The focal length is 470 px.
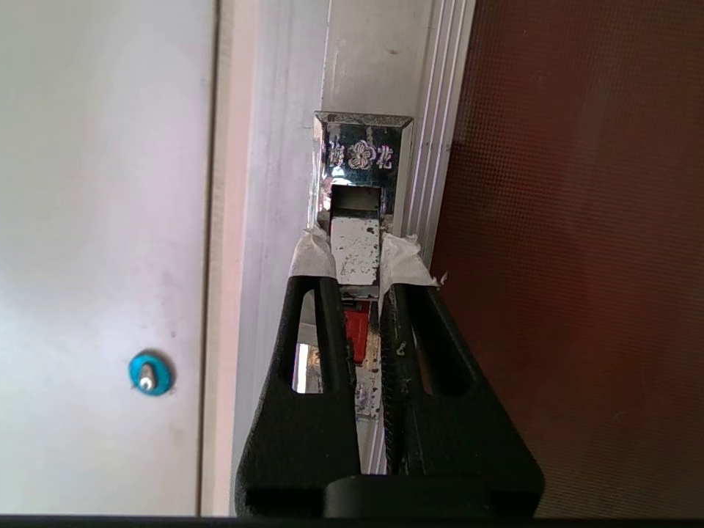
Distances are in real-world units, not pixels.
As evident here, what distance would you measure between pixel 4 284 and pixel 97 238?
115 mm

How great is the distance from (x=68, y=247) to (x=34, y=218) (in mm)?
41

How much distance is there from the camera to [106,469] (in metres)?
0.49

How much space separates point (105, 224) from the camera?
416 millimetres

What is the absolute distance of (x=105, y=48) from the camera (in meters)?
0.37

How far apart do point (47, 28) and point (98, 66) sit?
5.1cm

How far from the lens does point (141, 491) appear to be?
1.642 ft

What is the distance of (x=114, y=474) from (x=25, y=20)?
44.8 centimetres

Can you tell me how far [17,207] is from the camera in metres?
0.42

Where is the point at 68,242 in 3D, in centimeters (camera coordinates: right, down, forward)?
(-26.7, -2.0, 42.4)

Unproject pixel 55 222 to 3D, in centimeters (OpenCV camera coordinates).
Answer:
(-27.6, -3.8, 41.9)

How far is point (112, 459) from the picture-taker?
488 millimetres

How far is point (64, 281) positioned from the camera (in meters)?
0.43

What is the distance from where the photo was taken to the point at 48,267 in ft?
1.42

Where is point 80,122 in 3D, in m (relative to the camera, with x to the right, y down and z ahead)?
(-0.234, -0.121, 0.390)

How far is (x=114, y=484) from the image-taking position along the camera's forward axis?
501mm
